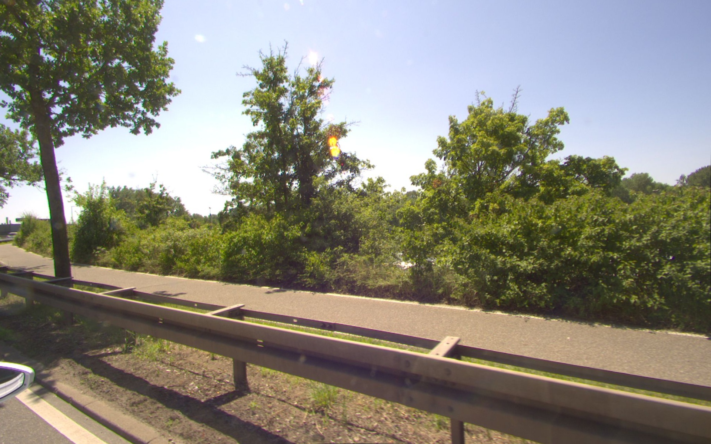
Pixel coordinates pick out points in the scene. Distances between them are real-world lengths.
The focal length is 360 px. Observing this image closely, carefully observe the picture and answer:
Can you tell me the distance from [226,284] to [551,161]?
847 cm

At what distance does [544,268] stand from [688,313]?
1623 mm

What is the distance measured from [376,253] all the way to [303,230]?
1.77 metres

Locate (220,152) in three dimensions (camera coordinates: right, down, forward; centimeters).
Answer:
(-646, -351, 1731)

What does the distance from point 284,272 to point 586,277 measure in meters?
5.68

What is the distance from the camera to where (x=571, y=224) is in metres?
5.66

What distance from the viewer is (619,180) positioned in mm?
7498

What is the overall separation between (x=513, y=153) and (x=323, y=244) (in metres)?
4.37

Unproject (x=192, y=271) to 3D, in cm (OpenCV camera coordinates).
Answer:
(-448, 111, 999)

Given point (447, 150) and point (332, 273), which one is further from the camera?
point (447, 150)

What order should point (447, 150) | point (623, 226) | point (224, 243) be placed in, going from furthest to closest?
point (224, 243), point (447, 150), point (623, 226)

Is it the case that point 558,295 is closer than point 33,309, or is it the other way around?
point 558,295

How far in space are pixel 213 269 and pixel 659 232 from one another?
9174mm

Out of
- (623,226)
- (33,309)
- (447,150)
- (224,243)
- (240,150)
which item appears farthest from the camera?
(240,150)

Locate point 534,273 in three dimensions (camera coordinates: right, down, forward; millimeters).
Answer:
(2676, 648, 5461)

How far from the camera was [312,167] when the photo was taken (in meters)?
10.6

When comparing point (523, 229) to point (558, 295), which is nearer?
point (558, 295)

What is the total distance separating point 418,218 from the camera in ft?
28.2

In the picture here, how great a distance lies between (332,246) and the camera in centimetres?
816

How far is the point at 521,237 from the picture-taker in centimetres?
586

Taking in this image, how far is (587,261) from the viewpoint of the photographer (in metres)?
4.84

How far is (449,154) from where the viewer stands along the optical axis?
8.63 meters

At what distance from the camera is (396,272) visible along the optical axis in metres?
6.64
